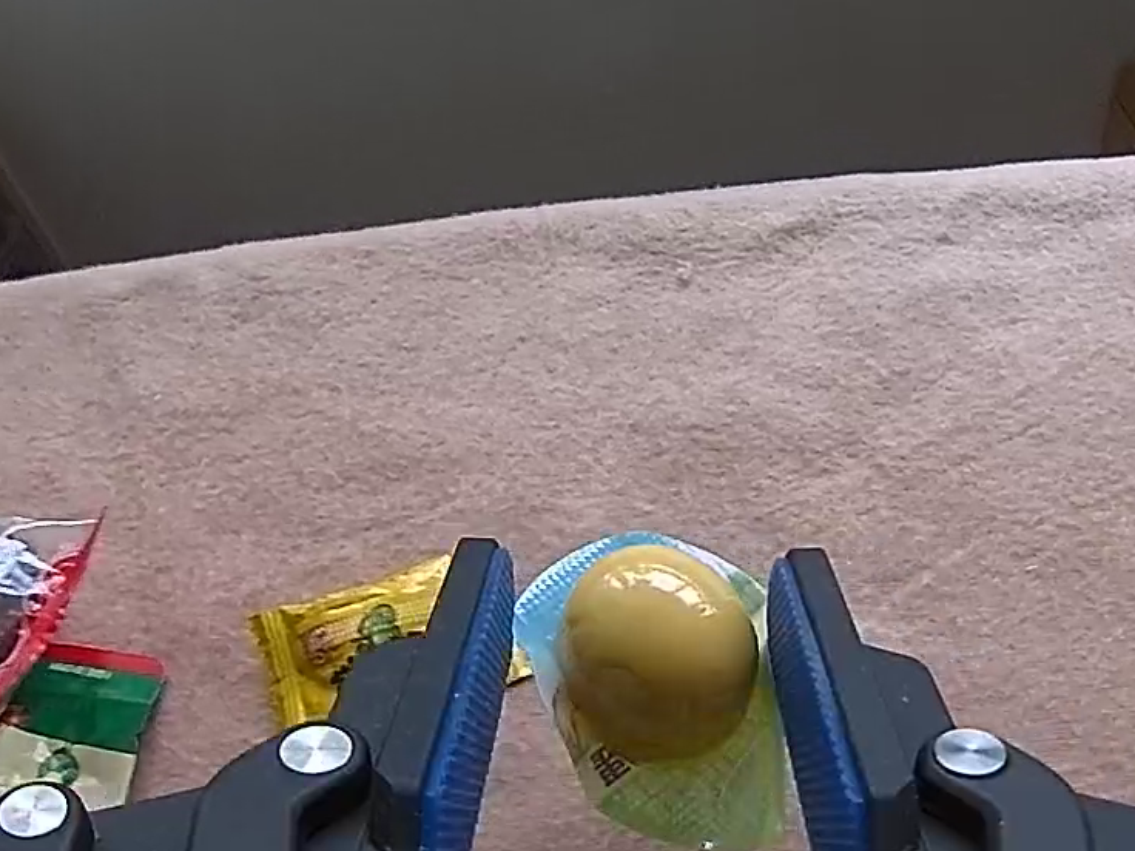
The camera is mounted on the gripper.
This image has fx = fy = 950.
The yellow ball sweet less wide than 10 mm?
No
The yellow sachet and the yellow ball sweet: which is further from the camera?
The yellow sachet
